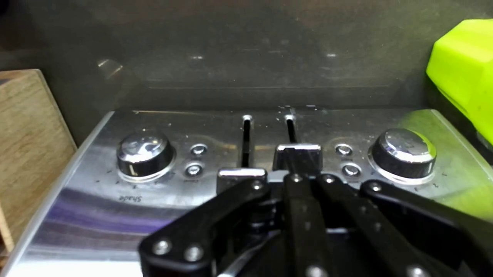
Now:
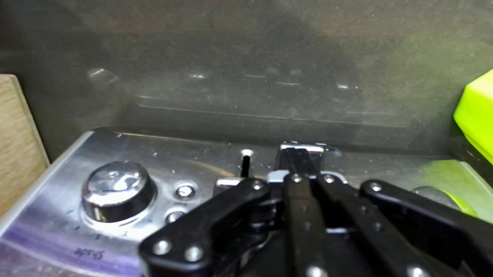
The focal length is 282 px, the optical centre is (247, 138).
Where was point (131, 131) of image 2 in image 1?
[146, 109]
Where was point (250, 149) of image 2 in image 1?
[250, 115]
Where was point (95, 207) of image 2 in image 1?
[130, 165]
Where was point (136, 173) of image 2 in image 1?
[157, 137]
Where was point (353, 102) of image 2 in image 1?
[337, 66]
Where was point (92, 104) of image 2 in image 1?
[108, 89]
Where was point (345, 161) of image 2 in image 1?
[331, 117]
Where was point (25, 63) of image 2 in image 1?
[47, 57]
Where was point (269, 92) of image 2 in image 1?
[262, 64]
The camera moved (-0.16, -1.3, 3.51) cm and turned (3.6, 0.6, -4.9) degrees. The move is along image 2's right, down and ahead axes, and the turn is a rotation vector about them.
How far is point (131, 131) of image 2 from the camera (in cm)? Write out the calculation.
In image 1: (146, 109)
Lens distortion: small
Corrected for the turn = (146, 109) rotated by (-3.6, -0.6, 4.9) degrees = (145, 118)
Parallax in x = 145 - 131 = 14 px
Pixels from centre = 145 - 247 = -102 px
Depth = (focal length * move right - pixels from centre * move ahead) / parallax = (282 * (-0.16) - (-102) * 3.51) / 14 = (-45.12 - (-358.02)) / 14 = 312.9 / 14 = 22.3 cm
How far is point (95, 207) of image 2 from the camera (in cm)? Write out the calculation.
In image 1: (130, 165)
Lens distortion: small
Corrected for the turn = (130, 165) rotated by (-3.6, -0.6, 4.9) degrees = (123, 173)
Parallax in y = 173 - 207 = -34 px
Pixels from centre = 173 - 138 = 35 px
Depth = (focal length * move down - pixels from centre * move ahead) / parallax = (282 * (-1.3) - 35 * 3.51) / (-34) = (-366.6 - 122.85) / (-34) = -489.45 / (-34) = 14.4 cm
